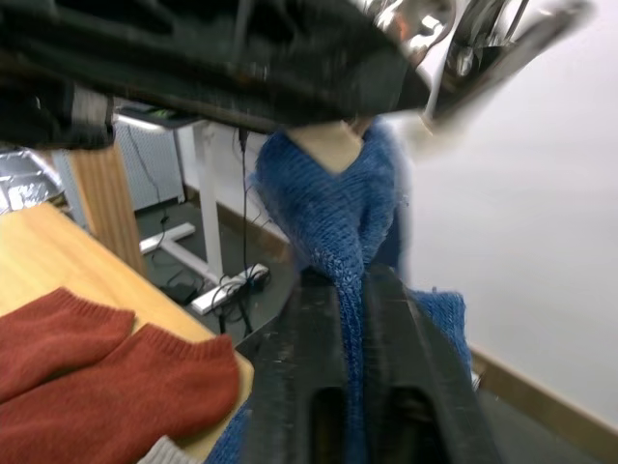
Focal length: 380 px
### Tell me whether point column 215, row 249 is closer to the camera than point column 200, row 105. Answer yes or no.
no

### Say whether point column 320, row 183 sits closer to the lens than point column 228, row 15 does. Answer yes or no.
no

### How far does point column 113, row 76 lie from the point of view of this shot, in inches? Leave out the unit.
2.9

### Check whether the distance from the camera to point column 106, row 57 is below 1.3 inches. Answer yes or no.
no

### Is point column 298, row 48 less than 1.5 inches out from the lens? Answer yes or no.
no

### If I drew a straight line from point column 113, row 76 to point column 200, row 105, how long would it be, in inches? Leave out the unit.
0.7

